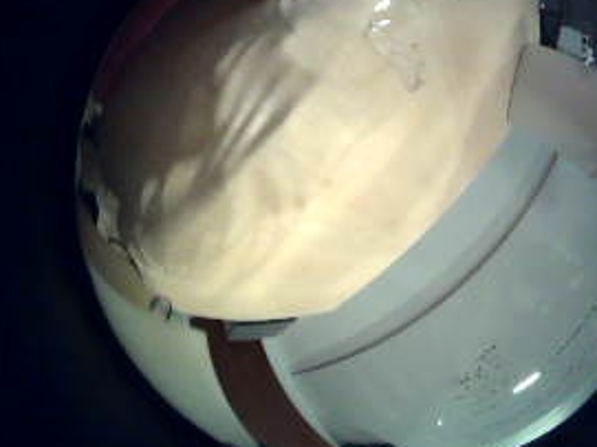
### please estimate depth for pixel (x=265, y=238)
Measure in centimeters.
Approximately 14.1 centimeters

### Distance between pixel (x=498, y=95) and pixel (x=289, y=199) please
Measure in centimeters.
Approximately 28.4 centimeters

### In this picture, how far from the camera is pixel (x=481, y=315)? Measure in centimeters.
Approximately 34.5 centimeters

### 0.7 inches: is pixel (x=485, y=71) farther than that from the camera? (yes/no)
Yes

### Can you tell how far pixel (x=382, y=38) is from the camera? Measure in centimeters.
Approximately 4.4 centimeters

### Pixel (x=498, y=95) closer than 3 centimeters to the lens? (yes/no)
No

